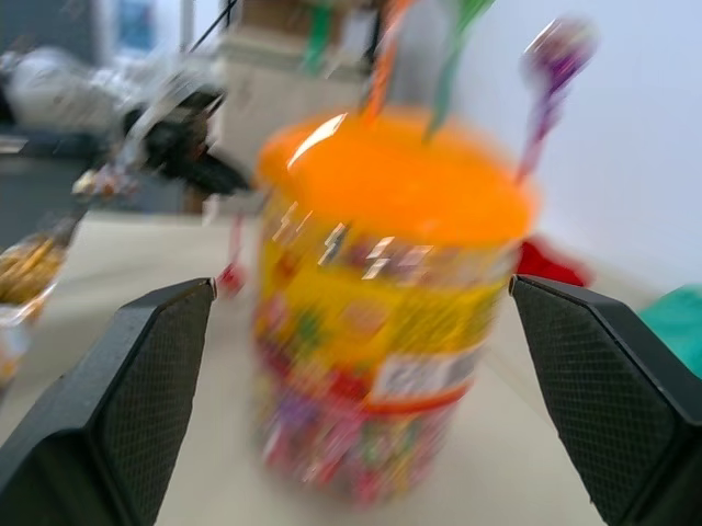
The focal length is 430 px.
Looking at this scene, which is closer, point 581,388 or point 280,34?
point 581,388

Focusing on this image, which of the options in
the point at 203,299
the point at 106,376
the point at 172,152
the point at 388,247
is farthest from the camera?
the point at 172,152

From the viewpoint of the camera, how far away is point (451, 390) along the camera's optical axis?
20.8 centimetres

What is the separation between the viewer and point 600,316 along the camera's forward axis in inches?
2.82

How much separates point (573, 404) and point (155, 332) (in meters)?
0.073

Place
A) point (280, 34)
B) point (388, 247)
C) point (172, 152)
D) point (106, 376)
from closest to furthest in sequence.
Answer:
point (106, 376) < point (388, 247) < point (172, 152) < point (280, 34)

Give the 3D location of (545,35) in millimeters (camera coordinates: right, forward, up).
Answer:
(92, 197, 104)

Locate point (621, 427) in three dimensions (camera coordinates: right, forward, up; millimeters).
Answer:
(42, 65, -25)

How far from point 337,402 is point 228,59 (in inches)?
31.89

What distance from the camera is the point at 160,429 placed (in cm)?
7.0

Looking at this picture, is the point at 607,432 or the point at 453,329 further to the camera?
the point at 453,329

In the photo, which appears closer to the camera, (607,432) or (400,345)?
(607,432)

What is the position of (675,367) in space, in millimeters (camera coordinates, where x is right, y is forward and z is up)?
(47, 61, -15)

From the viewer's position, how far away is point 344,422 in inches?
8.15

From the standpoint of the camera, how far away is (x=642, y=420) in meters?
0.061

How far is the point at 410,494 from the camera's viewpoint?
252 mm

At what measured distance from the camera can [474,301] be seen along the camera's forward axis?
0.185 meters

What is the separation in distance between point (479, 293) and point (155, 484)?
14.7cm

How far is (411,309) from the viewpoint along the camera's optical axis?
0.587ft

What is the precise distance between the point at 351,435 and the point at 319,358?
46 millimetres

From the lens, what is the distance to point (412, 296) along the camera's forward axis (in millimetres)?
177

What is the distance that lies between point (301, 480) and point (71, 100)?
1.093ft

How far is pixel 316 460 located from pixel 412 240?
13.3 cm
